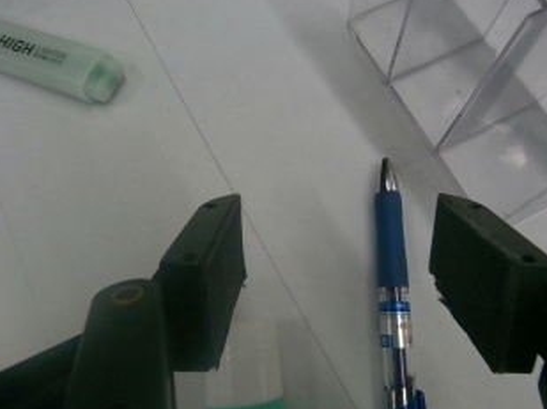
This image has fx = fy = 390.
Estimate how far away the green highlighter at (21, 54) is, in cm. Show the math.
Actual size ≈ 2.4 cm
Opposite edges: (14, 77), (30, 28)
Apparent size = √((30 - 14)² + (77 - 28)²) = 52 px
Depth = focal length × actual size / apparent size = 390 × 2.4 / 52 = 18.0 cm
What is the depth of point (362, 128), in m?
0.177
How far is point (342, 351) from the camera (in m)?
0.148
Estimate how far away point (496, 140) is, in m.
0.173
